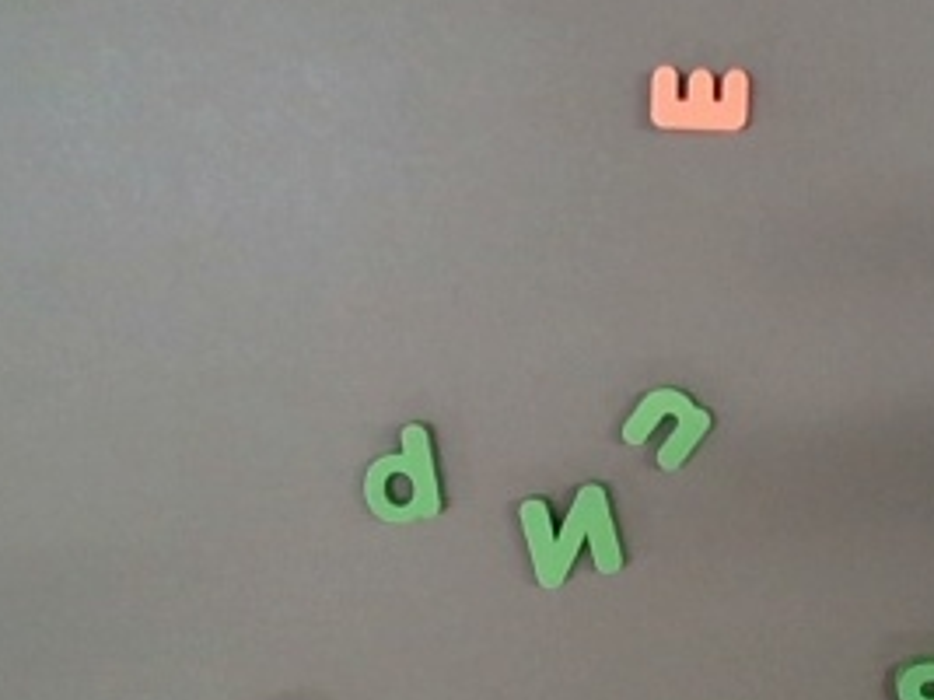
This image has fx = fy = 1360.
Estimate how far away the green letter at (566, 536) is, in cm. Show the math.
Actual size ≈ 3.0 cm
Endpoints: (529, 546), (614, 524)
Size in pixels = √((614 - 529)² + (546 - 524)²) = 88 px
Depth = focal length × actual size / size in pixels = 1360 × 3.0 / 88 = 46.4 cm
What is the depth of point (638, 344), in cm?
46.4
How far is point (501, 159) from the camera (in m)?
0.458
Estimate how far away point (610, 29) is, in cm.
45.5
